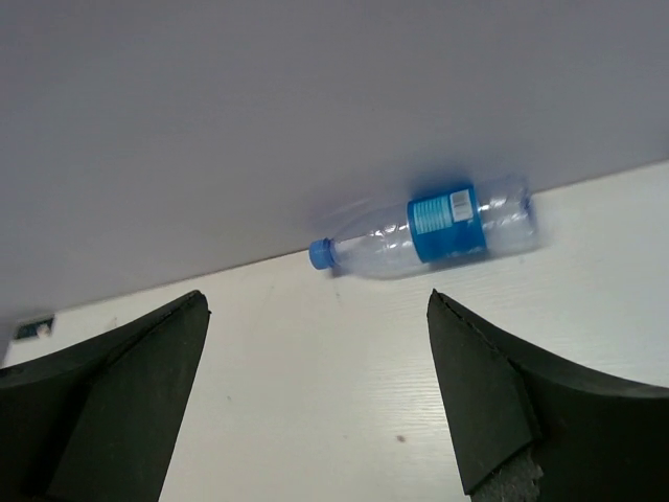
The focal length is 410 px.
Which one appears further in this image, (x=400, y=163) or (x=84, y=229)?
(x=84, y=229)

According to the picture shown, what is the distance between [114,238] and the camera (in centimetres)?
46.5

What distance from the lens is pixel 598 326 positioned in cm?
33.3

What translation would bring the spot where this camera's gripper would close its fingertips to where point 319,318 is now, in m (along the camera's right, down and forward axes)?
(-0.011, 0.051, 0.307)

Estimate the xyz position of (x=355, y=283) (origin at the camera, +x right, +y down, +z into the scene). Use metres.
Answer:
(0.023, 0.029, 0.452)

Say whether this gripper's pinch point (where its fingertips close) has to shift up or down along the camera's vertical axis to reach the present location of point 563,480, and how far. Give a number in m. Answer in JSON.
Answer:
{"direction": "down", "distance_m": 0.020}

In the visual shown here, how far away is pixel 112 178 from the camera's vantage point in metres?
0.37

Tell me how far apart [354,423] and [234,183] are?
0.25m

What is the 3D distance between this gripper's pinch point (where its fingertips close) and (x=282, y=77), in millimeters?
192

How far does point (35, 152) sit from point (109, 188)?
2.49 inches

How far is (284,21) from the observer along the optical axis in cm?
24.3

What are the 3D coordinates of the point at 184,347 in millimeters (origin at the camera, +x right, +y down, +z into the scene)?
(-47, 28, 128)

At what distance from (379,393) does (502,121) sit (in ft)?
0.86

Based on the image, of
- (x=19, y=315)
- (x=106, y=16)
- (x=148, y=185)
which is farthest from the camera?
(x=19, y=315)

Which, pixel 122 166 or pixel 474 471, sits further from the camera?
pixel 122 166

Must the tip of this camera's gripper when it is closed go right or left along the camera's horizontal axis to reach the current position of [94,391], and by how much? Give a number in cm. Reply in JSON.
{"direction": "left", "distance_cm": 4.2}

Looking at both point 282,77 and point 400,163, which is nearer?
point 282,77

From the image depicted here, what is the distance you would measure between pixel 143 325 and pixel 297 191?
0.30 meters

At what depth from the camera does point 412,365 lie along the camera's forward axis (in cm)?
38.9

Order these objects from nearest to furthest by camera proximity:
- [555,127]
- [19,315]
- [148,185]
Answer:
[555,127] < [148,185] < [19,315]

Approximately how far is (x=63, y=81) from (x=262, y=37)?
14.4cm

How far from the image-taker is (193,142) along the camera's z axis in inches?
13.05

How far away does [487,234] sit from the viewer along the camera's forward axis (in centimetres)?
35.9

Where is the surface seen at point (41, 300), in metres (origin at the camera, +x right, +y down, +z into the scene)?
(-0.454, 0.067, 0.626)

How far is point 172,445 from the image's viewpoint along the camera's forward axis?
120 millimetres

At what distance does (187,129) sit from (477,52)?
0.713 ft

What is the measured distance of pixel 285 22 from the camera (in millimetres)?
244
